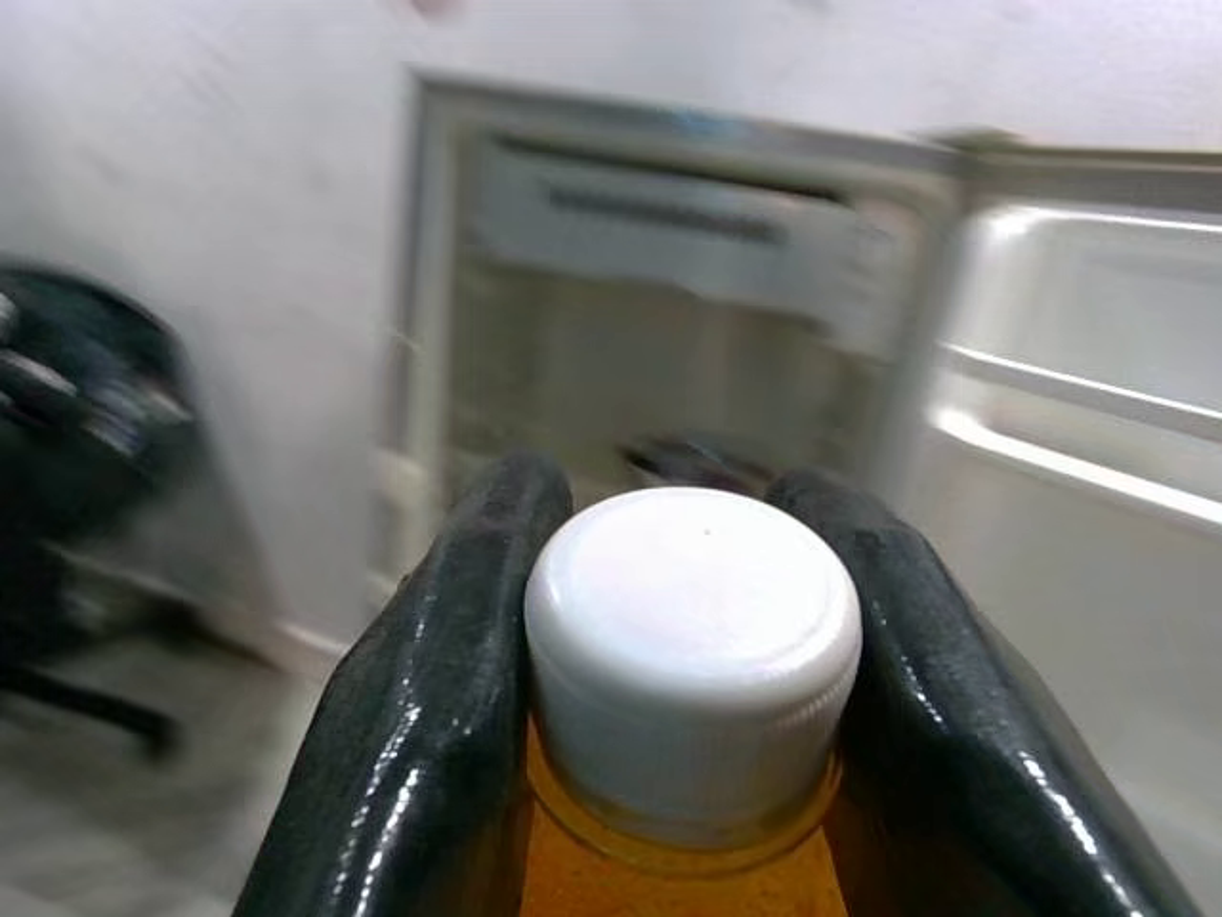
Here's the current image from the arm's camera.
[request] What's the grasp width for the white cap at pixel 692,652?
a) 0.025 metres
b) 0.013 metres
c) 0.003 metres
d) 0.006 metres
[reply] a
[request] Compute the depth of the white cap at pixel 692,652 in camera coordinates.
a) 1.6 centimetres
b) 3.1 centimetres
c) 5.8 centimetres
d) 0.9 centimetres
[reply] c
